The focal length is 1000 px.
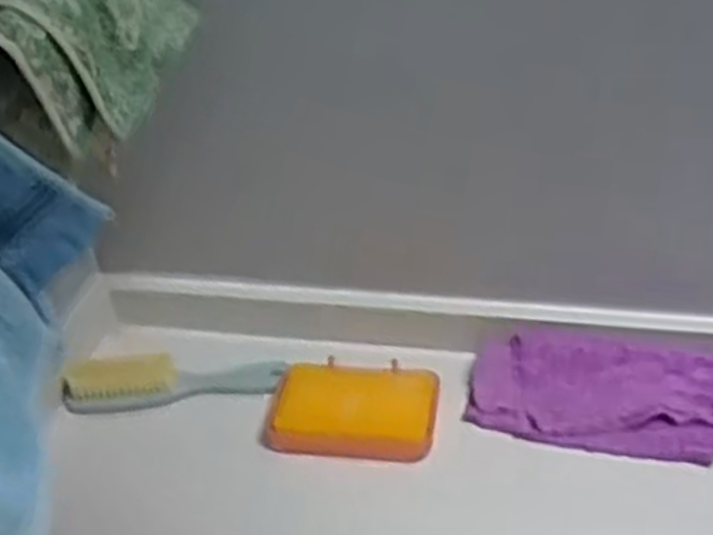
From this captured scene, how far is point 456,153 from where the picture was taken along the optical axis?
33.63 inches

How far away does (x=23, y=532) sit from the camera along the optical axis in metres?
0.421

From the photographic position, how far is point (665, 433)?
0.668 meters

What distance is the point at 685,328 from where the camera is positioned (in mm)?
708

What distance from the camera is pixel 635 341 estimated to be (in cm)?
71.1

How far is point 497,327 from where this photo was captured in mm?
736

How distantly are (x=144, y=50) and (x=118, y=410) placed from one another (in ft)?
0.923

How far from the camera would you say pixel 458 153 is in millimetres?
854

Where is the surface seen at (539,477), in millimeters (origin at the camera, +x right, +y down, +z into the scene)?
(121, 139, 675)

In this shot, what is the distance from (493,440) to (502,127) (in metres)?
0.264

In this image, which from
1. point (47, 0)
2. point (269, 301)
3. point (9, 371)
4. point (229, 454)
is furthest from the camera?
point (269, 301)

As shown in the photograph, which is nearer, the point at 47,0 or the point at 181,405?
the point at 47,0

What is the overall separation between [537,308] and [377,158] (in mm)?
229

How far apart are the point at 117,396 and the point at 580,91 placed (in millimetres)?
405

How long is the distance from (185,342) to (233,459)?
139mm

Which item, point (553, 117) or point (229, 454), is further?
point (553, 117)

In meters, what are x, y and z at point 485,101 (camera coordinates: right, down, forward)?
(0.100, -0.130, 0.783)

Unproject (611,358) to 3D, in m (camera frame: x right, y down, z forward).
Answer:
(0.179, 0.063, 0.711)

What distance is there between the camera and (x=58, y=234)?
1.519 ft

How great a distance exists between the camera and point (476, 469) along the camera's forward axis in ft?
2.231

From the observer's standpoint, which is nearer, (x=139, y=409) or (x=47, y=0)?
(x=47, y=0)

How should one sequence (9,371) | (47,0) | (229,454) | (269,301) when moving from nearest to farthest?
(9,371) < (47,0) < (229,454) < (269,301)

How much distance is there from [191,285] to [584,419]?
316mm
